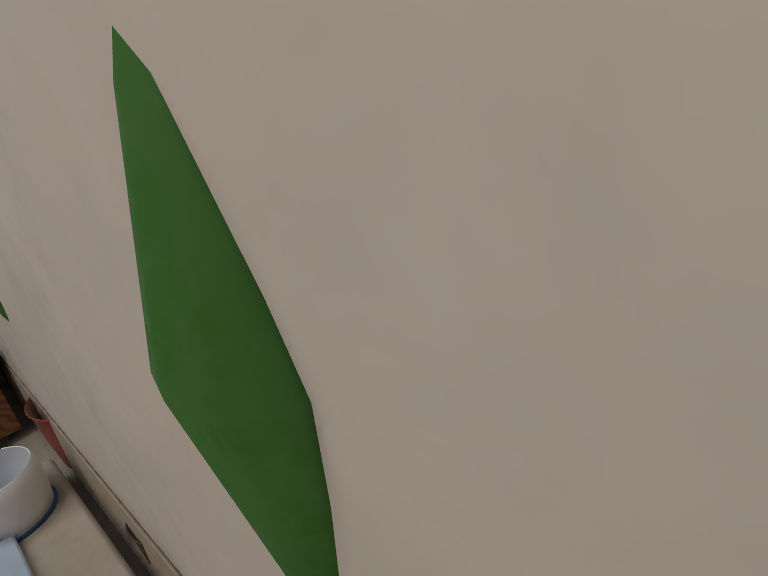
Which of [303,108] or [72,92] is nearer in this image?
[303,108]

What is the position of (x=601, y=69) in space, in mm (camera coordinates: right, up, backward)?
(59, 60, -159)

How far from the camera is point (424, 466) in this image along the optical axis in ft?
1.04

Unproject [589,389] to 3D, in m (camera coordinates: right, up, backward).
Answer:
(0.074, -0.037, -0.210)

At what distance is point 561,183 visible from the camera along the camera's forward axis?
183 millimetres

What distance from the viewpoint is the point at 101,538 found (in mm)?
1712

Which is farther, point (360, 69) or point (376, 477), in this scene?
point (376, 477)

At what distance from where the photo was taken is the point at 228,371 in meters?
0.39

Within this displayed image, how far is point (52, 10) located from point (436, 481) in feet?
1.41

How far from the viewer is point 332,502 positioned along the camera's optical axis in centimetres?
44.0

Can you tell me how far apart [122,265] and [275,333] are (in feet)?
0.93

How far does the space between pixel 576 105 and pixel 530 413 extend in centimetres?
12.5

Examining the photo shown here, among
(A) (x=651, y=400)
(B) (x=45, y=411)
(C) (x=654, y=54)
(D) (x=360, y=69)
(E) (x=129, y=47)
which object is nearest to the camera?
(C) (x=654, y=54)

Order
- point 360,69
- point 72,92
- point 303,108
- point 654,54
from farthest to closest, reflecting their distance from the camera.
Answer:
1. point 72,92
2. point 303,108
3. point 360,69
4. point 654,54

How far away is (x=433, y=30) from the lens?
193mm

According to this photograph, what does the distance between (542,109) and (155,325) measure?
0.33 meters

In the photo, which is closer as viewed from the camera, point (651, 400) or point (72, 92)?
point (651, 400)

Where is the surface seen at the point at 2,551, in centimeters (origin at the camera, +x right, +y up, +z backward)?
(-111.8, -77.2, -170.6)

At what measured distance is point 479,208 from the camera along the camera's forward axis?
0.21 m

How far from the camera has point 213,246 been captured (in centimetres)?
37.4

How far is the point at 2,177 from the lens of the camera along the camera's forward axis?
84.0 cm

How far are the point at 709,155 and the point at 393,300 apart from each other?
6.04 inches

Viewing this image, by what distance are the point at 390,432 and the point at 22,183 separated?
67.6 cm
